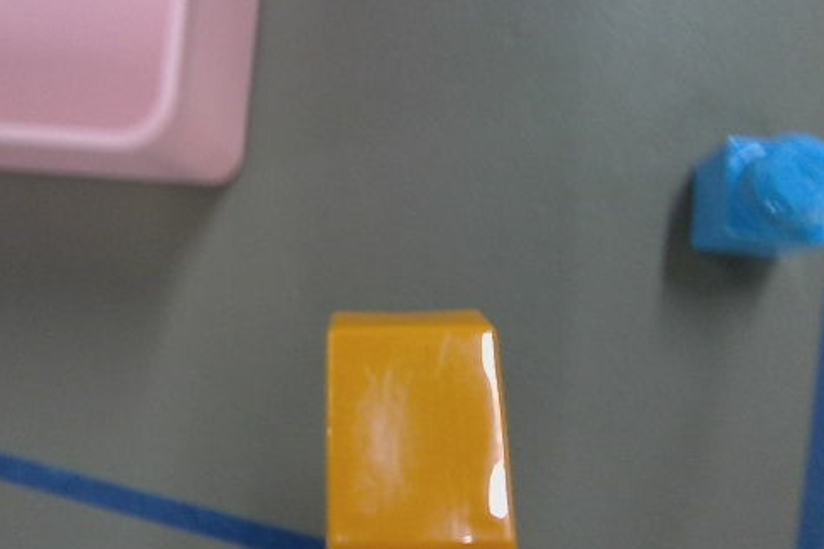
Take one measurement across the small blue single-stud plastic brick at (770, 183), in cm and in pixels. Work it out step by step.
True span ~ 4.2 cm
Endpoints: (770, 138), (770, 256)
Span in the image = 256 - 138 = 118 px
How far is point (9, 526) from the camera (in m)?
0.300
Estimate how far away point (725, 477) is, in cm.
27.0
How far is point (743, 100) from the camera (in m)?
0.289
